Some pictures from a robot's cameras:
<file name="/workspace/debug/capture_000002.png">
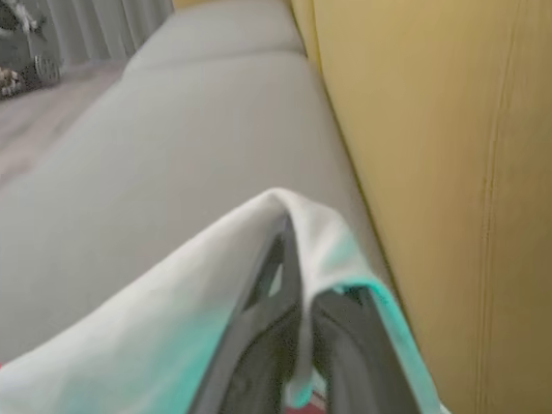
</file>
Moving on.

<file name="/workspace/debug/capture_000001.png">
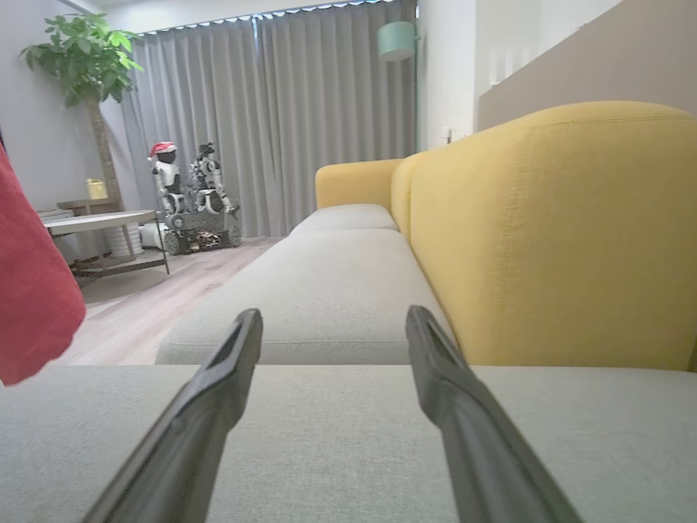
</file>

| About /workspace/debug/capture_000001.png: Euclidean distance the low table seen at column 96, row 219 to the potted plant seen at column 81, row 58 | 1.682 metres. |
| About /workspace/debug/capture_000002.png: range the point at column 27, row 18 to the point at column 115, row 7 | 0.575 metres. |
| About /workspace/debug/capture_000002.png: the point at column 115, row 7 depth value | 3.293 metres. |
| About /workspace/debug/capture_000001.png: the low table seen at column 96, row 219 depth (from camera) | 1.902 metres. |
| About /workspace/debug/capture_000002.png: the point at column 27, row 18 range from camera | 2.912 metres. |
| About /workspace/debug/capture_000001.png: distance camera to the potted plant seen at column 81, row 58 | 2.690 metres. |
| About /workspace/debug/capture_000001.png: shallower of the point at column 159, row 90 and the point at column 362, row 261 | The point at column 362, row 261. |
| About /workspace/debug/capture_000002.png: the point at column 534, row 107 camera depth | 0.275 metres. |
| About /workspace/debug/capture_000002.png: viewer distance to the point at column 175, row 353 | 0.125 metres. |
